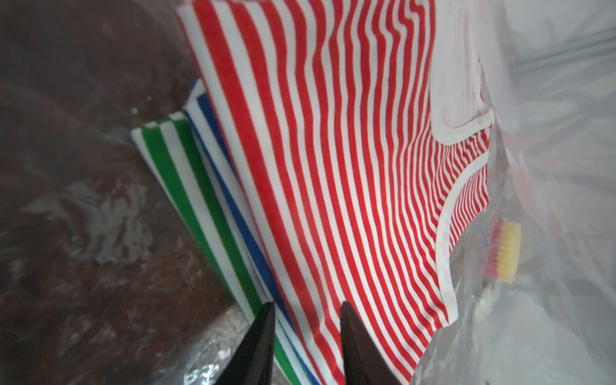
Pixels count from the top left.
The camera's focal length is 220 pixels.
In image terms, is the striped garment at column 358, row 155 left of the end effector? No.
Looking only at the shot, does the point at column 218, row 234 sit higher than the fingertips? Yes.
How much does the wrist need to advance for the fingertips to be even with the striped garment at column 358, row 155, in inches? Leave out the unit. 2.0
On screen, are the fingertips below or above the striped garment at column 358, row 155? Below.
